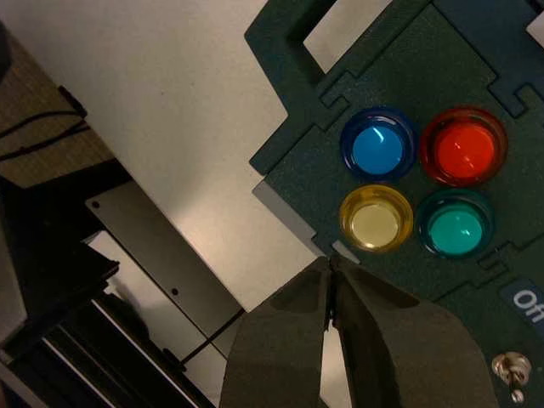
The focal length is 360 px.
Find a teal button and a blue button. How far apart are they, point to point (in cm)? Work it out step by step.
Teal button: at (455, 229), depth ≈ 15.1 cm
Blue button: at (377, 152), depth ≈ 14.9 cm
Offset in the image plane ≈ 4.6 cm
Depth offset = 15.1 - 14.9 = 0.2 cm
Distance = sqrt(offset in the image plane^2 + depth offset^2) = sqrt(4.6^2 + 0.2^2) = 4.6 cm
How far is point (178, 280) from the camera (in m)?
0.46
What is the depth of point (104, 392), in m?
0.31
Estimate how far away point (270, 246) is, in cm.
29.1
